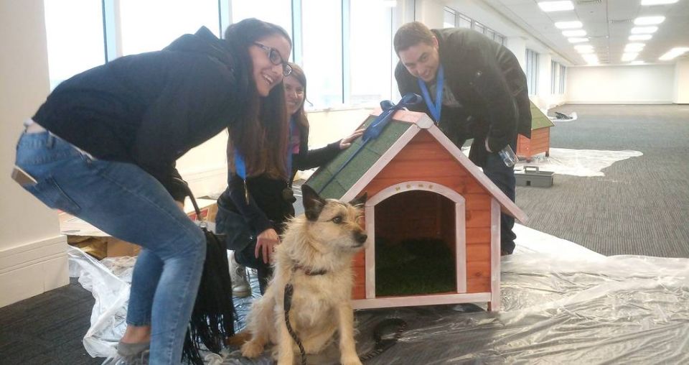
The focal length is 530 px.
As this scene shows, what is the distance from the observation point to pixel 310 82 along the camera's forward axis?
24.9 ft

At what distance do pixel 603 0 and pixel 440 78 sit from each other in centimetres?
931

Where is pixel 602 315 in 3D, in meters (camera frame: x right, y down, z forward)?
(1.15, 0.59, 2.34)

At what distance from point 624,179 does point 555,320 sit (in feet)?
15.0

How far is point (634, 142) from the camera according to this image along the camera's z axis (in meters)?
10.1

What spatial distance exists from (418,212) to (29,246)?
2.11 m

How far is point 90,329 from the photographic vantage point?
87.2 inches

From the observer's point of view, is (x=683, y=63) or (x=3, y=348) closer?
(x=3, y=348)

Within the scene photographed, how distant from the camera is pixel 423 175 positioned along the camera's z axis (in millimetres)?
2246

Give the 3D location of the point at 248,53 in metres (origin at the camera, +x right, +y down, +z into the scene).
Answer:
(-0.31, -0.42, 1.72)

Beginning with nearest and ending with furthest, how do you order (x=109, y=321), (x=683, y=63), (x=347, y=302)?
(x=347, y=302), (x=109, y=321), (x=683, y=63)

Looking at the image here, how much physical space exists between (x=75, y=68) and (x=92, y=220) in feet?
10.3

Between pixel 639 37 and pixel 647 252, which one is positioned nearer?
pixel 647 252

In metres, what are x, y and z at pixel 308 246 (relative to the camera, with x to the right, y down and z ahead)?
(-0.13, 0.23, 1.87)

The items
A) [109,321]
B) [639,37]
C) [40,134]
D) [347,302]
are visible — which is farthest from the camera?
[639,37]

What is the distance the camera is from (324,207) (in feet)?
6.11

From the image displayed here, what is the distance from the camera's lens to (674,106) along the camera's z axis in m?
27.3

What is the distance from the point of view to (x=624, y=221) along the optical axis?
416 centimetres

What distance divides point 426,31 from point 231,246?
4.69ft

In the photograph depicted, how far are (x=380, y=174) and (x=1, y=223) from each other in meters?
1.94

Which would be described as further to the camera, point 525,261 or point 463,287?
point 525,261

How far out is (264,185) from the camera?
7.81 ft

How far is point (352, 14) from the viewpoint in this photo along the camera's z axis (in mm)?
8625
